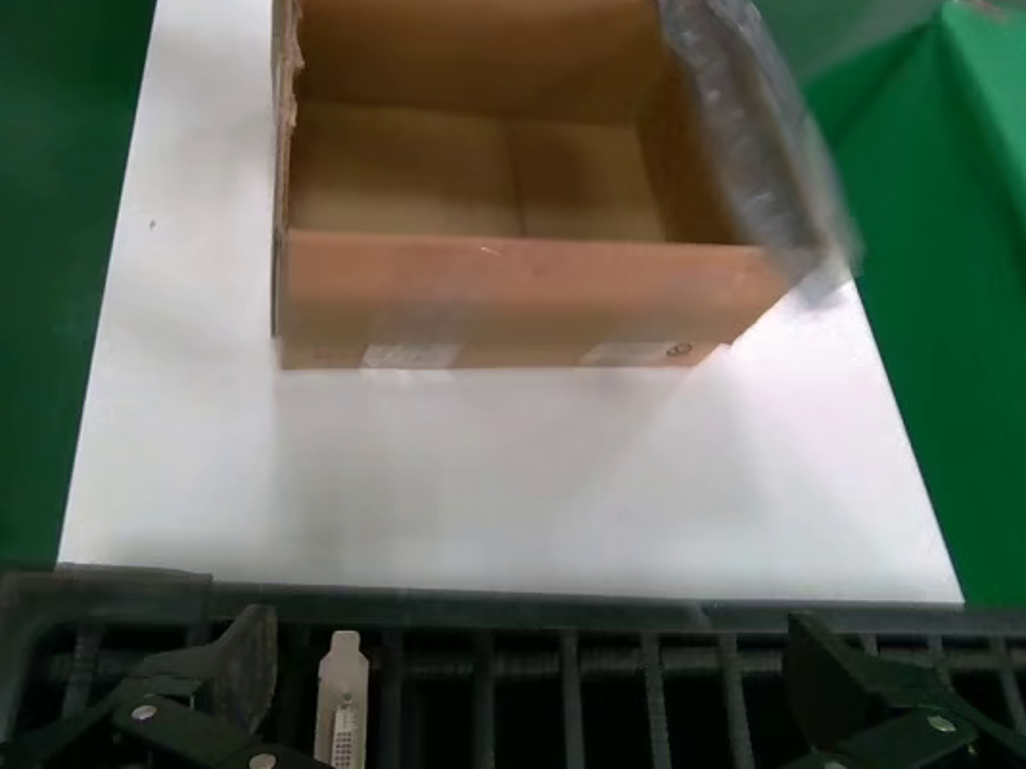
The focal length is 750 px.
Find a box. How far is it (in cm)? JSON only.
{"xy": [503, 300], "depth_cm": 42.9}
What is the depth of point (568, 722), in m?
0.318
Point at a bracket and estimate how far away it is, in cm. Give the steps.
Location: (344, 700)
Edges: (316, 698), (366, 700)
Size in pixels = √((366 - 316)² + (700 - 698)²) = 50 px
Actual size ≈ 1.9 cm
Depth = focal length × actual size / size in pixels = 750 × 1.9 / 50 = 28.5 cm
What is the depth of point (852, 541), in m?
0.535
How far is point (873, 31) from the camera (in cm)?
209.5
